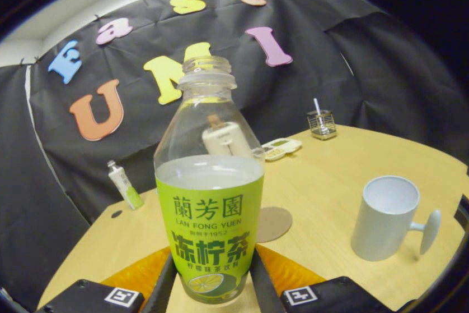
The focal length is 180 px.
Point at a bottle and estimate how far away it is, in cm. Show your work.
Pixel: (210, 152)
Edge pixels: (155, 179), (262, 179)
Span in pixels = 262 - 155 = 107 px
Physical span ~ 5.5 cm
Depth = focal length * physical span / span in pixels = 180 * 5.5 / 107 = 9.3 cm
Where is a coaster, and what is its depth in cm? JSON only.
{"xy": [275, 217], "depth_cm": 31.3}
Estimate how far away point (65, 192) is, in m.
0.69
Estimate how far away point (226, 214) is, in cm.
8.5
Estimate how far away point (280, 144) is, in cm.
64.1
